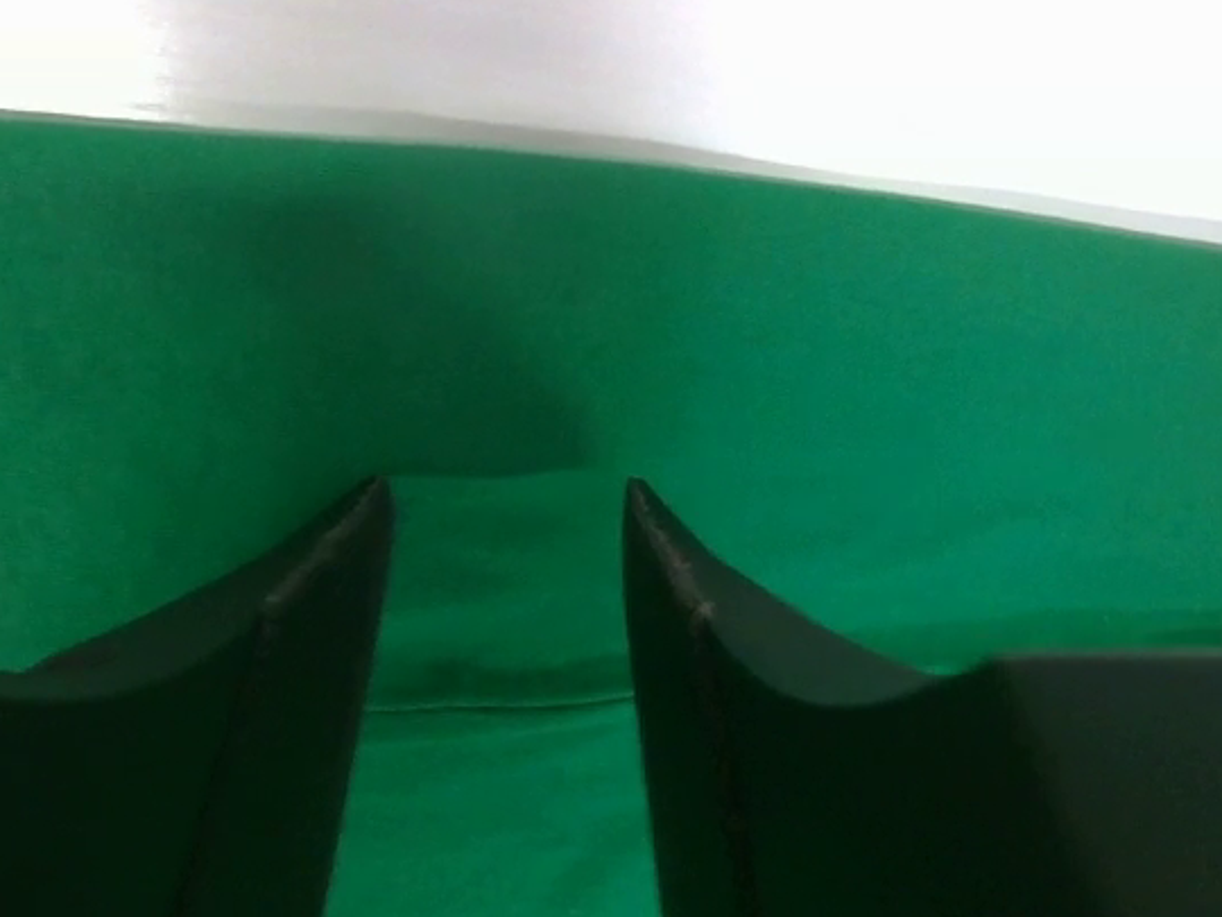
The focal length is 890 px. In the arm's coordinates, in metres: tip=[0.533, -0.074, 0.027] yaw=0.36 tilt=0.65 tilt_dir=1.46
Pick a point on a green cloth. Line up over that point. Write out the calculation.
Green cloth: at (112, 349)
Going straight down, the gripper lands at: (483, 468)
Offset right in the picture: about -0.058 m
Offset up in the picture: about 0.027 m
Picture right, in the arm's axes = (cos(yaw), sin(yaw)) = (cos(0.36), sin(0.36)) = (0.936, 0.352)
Picture up, in the arm's axes = (-sin(yaw), cos(yaw)) = (-0.352, 0.936)
Move = offset right * picture right + offset up * picture up = -0.058 * (0.936, 0.352) + 0.027 * (-0.352, 0.936) = (-0.064, 0.005) m
Goal = tip + move = (0.533, -0.074) + (-0.064, 0.005) = (0.469, -0.069) m
Length of the move = sqrt((-0.064)^2 + 0.005^2) = 0.064 m
Lined up before the move (within 0.02 m)? 0.064 >= 0.02, so no
